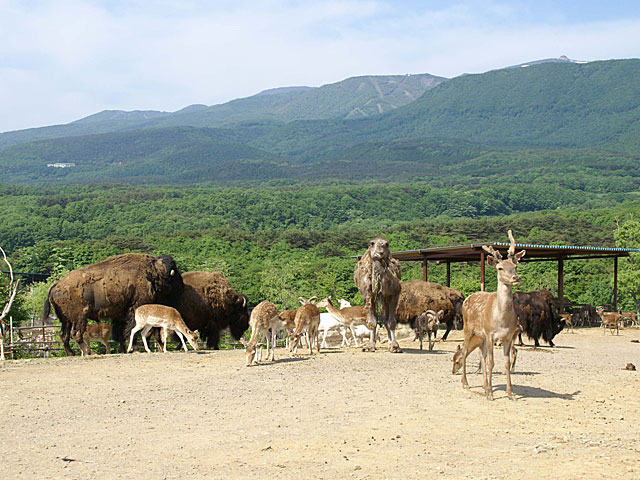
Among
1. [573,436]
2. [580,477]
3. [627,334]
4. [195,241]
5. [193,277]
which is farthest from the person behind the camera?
[195,241]

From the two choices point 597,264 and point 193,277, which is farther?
point 597,264

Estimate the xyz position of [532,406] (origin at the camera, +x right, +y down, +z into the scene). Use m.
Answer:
(2.62, 2.05, 9.99)

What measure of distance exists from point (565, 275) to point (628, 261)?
1415 centimetres

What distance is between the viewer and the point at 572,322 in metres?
28.8

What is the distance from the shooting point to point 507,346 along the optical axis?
10359mm

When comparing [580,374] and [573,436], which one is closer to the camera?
[573,436]

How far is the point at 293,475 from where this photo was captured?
23.5ft

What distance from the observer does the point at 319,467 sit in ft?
24.4

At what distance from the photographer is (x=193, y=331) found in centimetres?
1733

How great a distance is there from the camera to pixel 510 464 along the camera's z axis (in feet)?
24.5

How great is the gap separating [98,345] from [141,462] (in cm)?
1320

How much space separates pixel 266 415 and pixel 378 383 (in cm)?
257

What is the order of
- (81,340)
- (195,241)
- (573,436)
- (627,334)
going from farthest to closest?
1. (195,241)
2. (627,334)
3. (81,340)
4. (573,436)

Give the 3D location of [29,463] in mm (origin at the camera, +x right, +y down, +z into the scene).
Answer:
(-2697, 2075, 7523)

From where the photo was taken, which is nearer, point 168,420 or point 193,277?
point 168,420

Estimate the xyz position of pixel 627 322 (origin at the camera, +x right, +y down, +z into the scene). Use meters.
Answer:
(12.81, 3.44, 33.75)

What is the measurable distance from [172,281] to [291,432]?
886 cm

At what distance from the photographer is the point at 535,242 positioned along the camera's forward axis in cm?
6347

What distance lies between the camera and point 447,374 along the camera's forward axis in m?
12.5

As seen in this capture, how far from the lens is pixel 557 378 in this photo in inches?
490

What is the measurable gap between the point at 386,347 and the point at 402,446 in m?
9.65

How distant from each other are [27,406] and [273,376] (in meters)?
3.71
